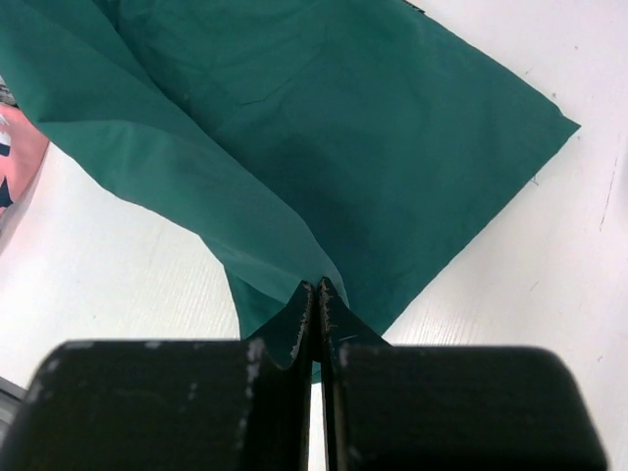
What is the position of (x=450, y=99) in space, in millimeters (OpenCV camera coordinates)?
(130, -133, 377)

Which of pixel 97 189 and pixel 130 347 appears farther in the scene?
pixel 97 189

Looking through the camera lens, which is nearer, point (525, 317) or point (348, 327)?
point (348, 327)

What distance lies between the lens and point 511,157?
1.215ft

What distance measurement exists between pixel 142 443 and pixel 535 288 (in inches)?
15.54

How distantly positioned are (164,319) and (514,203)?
37.4cm

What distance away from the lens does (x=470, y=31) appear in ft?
1.311

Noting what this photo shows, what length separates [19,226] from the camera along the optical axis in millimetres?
438

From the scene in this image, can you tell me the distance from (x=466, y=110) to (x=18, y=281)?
51.8 centimetres

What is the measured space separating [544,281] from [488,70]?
21.2 centimetres

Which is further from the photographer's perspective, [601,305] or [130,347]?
[601,305]

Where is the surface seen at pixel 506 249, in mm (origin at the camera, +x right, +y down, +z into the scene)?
(180, 14, 368)

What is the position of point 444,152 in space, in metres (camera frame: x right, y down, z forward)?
(0.122, -0.080, 0.374)

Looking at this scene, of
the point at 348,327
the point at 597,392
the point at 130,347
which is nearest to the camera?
the point at 130,347

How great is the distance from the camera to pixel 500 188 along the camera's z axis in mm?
369

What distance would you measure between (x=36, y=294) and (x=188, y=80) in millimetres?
292

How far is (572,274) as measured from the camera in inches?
14.09

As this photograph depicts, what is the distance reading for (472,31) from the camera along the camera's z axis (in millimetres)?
399

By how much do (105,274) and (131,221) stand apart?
6.5 cm

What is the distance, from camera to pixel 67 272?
425 mm

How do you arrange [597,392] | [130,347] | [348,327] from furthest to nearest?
[597,392]
[348,327]
[130,347]

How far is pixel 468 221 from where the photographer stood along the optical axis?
0.370 meters

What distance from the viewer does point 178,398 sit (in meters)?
0.036
